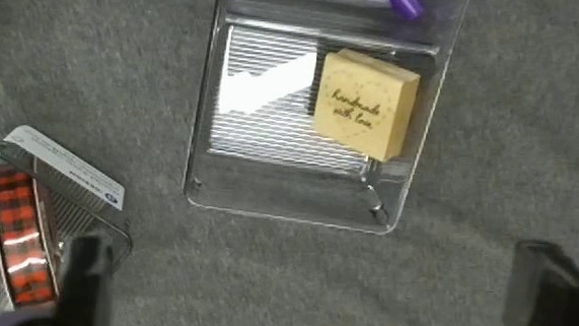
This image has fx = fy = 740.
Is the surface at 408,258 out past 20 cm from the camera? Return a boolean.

True

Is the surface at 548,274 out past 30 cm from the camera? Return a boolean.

False

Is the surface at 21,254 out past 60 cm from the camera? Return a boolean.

False

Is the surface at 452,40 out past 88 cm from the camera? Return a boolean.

False

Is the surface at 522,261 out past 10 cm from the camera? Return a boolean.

True

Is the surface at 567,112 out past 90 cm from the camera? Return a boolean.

False

